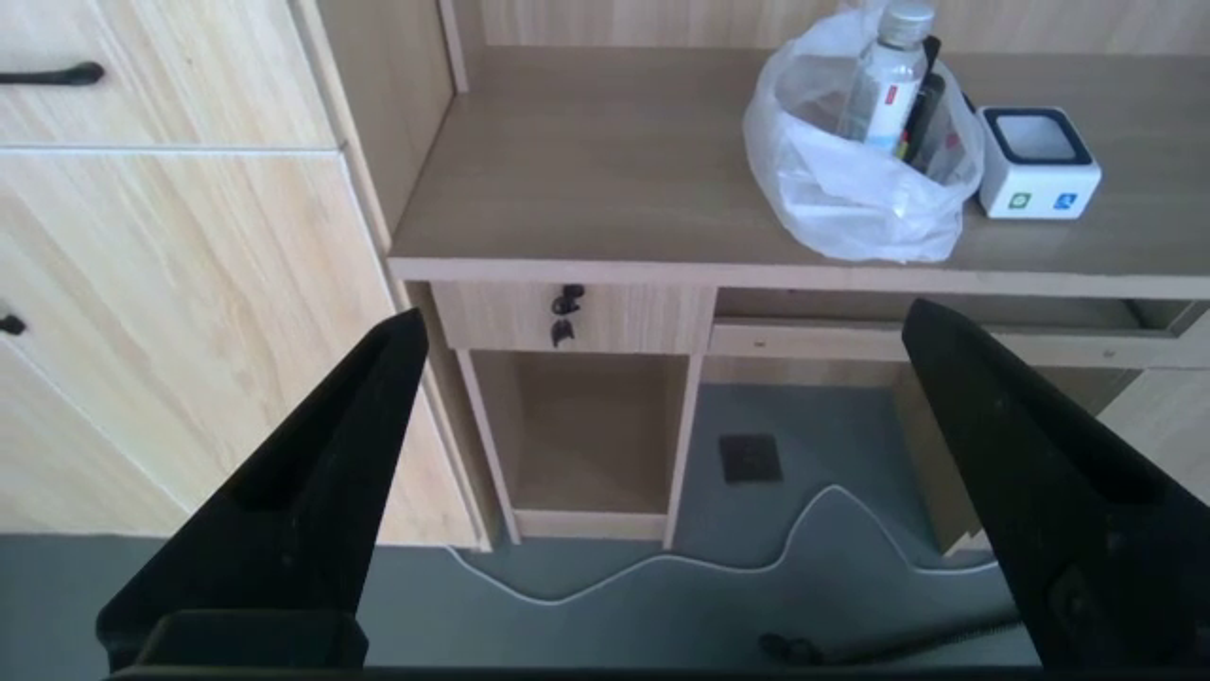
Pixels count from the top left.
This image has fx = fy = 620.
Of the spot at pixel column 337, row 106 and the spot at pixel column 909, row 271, the spot at pixel column 909, row 271 is lower.
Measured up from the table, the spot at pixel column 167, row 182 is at 8.2 cm.
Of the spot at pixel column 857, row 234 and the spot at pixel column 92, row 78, the spot at pixel column 857, row 234 is lower.
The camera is 40.9 cm above the table.
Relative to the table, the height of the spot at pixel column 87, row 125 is 13.1 cm.
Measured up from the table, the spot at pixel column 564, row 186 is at 0.0 cm.
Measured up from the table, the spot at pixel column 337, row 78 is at 16.4 cm.
